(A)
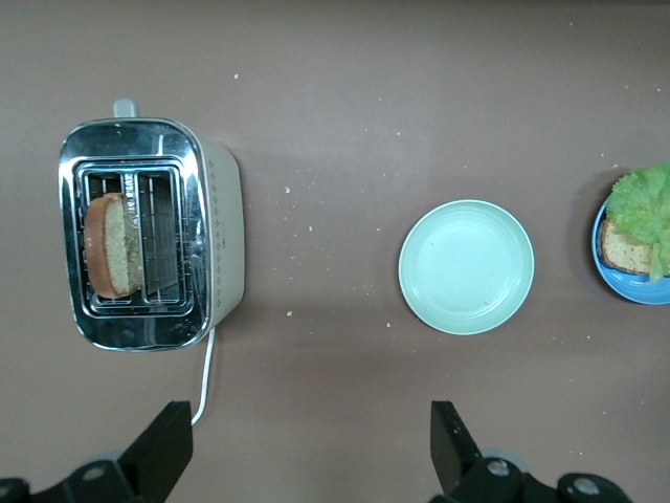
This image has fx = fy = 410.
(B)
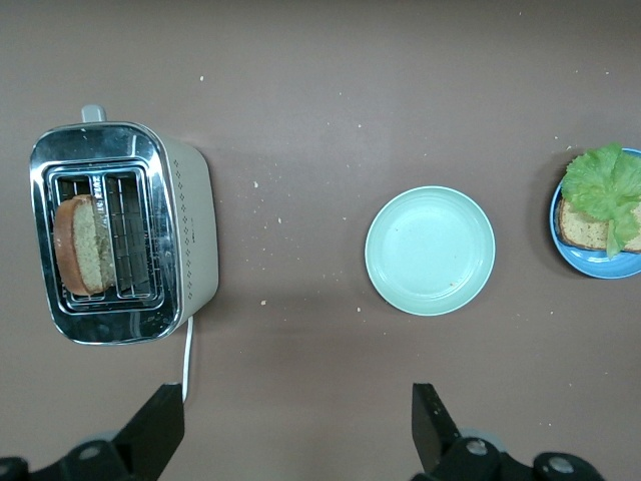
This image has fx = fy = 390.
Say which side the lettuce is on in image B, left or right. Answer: right
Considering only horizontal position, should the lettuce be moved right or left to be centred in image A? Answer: left
